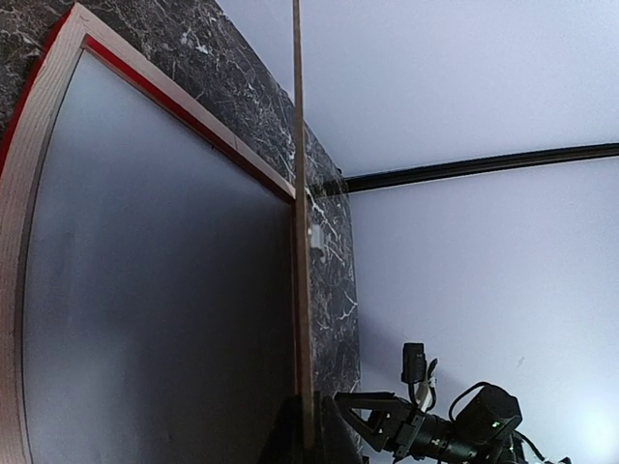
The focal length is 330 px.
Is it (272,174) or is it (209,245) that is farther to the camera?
(272,174)

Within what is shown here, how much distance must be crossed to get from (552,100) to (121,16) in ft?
2.38

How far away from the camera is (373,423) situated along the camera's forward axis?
356 mm

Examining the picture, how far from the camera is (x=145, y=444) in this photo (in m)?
0.15

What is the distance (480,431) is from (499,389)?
62mm

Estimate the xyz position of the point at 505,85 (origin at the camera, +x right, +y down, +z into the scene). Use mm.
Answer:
(371, -268, 483)

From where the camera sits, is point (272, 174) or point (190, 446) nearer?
point (190, 446)

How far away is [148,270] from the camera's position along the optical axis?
190 mm

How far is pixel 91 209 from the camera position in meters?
0.15

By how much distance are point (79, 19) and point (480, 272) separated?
852 mm

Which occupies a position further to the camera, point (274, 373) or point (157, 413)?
point (274, 373)

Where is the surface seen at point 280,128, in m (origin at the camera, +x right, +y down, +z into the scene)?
(-0.028, -0.142, 0.432)

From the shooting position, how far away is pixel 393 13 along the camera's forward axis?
0.36 metres

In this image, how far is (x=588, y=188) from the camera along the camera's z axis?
0.66m

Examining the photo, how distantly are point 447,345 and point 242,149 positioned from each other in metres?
0.67

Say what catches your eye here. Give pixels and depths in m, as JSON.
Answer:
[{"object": "pale grey sheet", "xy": [155, 290], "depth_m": 0.193}]

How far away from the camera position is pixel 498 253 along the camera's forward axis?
2.372 feet

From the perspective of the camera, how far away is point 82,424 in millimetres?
122
